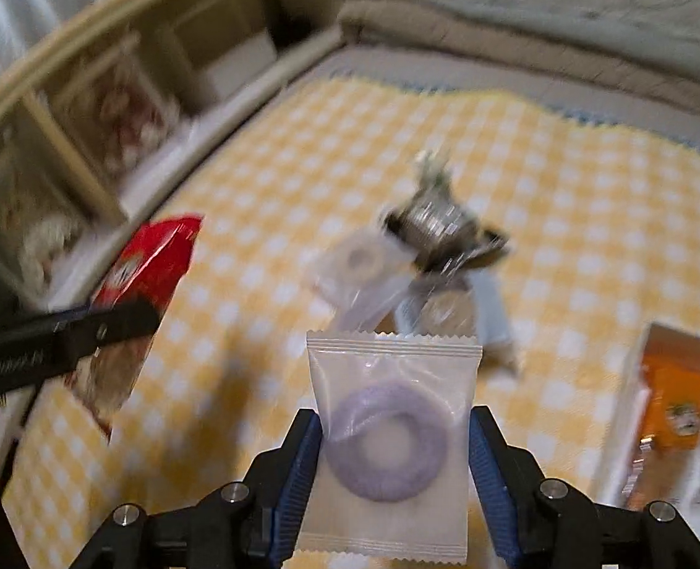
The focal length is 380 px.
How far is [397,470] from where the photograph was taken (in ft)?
0.305

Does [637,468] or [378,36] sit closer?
[637,468]

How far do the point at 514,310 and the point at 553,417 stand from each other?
0.282 ft

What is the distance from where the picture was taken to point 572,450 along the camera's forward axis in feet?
0.609

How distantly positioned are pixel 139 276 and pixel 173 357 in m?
0.174

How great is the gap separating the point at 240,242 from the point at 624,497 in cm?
37.2

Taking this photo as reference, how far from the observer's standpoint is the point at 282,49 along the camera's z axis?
715 millimetres

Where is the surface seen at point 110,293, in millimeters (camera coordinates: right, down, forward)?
(-114, 2, 155)

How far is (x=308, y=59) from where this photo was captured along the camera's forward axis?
0.624m

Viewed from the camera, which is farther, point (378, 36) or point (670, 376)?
point (378, 36)

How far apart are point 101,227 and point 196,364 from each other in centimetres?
34.1

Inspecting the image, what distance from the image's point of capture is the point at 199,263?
361 millimetres

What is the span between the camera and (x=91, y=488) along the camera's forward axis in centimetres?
25.1

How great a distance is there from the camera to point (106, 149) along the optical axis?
0.476 m

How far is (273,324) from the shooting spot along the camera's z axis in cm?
30.2

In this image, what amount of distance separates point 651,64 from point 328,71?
0.539 m

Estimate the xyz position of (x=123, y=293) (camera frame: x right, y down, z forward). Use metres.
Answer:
(-0.104, 0.002, 0.153)

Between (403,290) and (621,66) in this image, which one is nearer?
(403,290)

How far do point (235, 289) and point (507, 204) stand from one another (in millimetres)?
258

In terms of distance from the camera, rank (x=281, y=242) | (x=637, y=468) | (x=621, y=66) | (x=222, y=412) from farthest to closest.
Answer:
(x=621, y=66) → (x=281, y=242) → (x=222, y=412) → (x=637, y=468)

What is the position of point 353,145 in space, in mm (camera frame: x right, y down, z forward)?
(1, -159, 418)

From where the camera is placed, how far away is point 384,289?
27.1cm

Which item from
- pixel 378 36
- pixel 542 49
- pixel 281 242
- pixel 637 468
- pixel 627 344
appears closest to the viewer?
pixel 637 468
